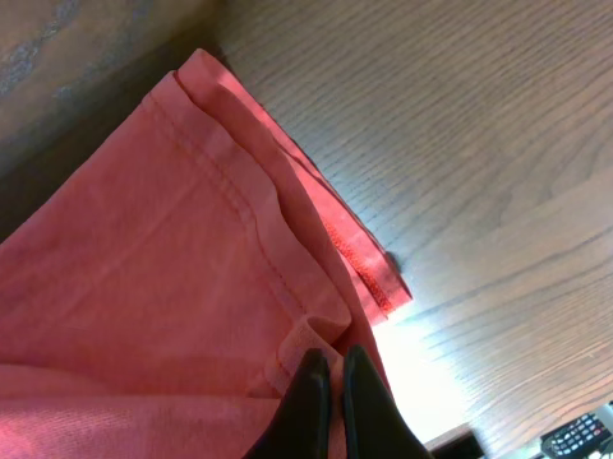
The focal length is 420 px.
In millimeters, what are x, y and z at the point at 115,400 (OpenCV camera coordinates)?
(-99, 90, 222)

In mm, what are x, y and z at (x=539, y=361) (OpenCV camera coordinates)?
(193, 109, 329)

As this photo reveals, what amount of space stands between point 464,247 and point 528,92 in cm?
9.8

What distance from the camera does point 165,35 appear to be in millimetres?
176

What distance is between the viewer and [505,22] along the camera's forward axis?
193 mm

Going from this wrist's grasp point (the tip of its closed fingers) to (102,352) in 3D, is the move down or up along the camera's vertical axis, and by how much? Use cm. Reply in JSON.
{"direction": "down", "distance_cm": 2.9}

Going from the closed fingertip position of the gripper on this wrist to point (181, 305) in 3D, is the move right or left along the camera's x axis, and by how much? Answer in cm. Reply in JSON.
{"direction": "left", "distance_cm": 6.9}

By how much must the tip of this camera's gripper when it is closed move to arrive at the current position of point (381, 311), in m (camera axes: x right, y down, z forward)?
(0.041, 0.017, 0.160)

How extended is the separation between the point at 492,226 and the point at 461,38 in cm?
11.6

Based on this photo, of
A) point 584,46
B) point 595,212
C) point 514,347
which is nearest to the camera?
point 584,46

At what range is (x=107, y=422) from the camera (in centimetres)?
22.1

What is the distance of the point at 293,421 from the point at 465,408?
0.336 meters

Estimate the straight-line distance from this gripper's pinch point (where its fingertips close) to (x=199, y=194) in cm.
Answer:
13.2

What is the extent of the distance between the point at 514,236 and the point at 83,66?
0.827ft

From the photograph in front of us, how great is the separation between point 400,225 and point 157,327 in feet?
0.471

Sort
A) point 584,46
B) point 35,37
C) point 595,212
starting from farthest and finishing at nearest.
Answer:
1. point 595,212
2. point 584,46
3. point 35,37

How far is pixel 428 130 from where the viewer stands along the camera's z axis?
215 millimetres

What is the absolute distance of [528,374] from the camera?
1.099 ft

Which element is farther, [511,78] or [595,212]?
[595,212]

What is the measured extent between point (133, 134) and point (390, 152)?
0.125 meters

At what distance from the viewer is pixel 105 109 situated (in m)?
0.188

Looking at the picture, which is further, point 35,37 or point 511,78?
point 511,78

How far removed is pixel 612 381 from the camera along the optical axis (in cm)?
36.4

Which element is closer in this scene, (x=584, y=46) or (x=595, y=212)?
(x=584, y=46)

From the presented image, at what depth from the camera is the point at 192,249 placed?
0.683 ft

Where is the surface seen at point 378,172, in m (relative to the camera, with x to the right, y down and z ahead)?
(0.039, -0.031, 0.223)

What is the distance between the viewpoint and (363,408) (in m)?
0.065
